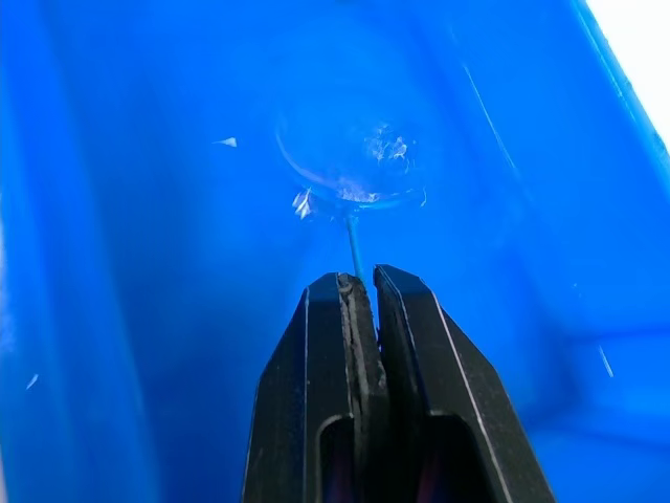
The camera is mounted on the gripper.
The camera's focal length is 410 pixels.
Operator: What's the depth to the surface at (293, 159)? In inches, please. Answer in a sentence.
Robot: The surface at (293, 159) lies at roughly 6.0 inches from the camera.
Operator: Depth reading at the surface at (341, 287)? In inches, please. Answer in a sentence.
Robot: The camera sees the surface at (341, 287) at a depth of 3.2 inches.
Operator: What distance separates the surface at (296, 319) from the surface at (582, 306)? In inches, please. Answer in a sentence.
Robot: The Euclidean distance from the surface at (296, 319) to the surface at (582, 306) measures 5.1 inches.
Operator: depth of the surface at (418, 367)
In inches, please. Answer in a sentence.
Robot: The camera sees the surface at (418, 367) at a depth of 2.4 inches.
